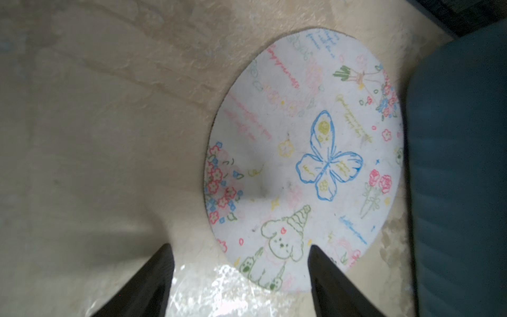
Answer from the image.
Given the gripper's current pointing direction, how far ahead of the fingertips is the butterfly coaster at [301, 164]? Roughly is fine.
~4 cm
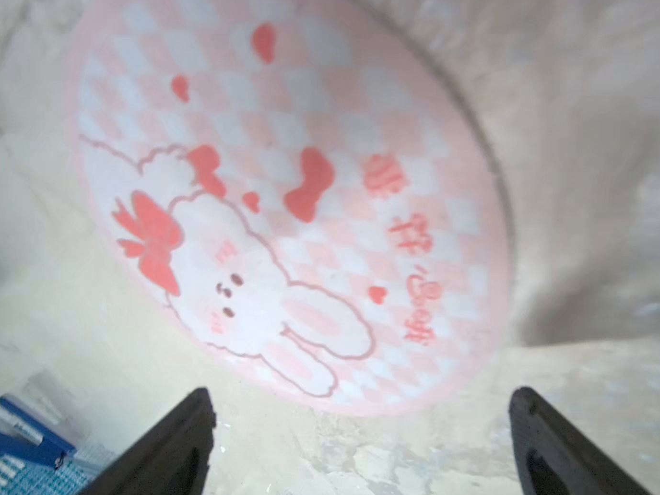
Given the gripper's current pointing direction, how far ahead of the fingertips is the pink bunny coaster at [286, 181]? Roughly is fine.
~4 cm
